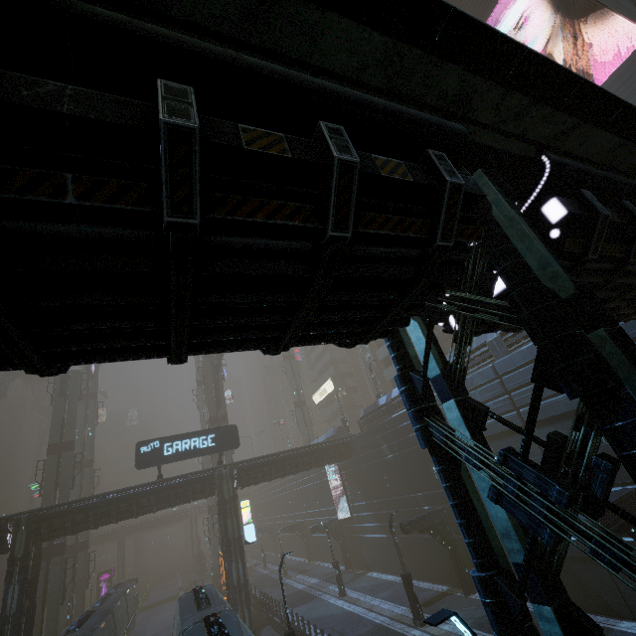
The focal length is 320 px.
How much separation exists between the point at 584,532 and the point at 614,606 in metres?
18.3

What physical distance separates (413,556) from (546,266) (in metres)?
29.7

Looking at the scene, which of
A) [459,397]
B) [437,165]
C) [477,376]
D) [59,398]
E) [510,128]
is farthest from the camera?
[59,398]

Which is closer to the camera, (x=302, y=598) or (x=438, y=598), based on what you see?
(x=438, y=598)

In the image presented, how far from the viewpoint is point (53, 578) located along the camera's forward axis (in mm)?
27641

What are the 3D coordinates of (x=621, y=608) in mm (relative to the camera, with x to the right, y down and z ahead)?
(13291, 12725, 13922)

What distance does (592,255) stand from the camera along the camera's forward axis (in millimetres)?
4859

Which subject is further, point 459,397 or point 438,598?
point 438,598

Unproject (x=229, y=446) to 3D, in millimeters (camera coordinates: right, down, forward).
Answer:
(-7455, 10787, 26656)

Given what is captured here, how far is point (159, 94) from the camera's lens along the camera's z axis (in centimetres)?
225

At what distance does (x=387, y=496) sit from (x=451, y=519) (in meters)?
7.48

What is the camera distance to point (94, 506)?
76.7 feet

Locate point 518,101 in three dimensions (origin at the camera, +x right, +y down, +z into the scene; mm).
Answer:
(2730, -2947, 4336)

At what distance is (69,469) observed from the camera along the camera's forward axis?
31.8 m

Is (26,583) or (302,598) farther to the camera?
(302,598)

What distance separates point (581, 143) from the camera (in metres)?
5.37

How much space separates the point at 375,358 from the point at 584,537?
4550cm

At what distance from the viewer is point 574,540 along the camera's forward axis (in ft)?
50.0

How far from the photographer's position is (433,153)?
351 centimetres

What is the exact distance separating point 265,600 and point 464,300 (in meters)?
37.0

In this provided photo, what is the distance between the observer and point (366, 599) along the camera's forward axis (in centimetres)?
2466

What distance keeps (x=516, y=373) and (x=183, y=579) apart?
3288 inches

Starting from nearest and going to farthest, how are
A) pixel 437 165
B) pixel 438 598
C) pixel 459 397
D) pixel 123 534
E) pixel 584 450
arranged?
1. pixel 437 165
2. pixel 584 450
3. pixel 459 397
4. pixel 438 598
5. pixel 123 534
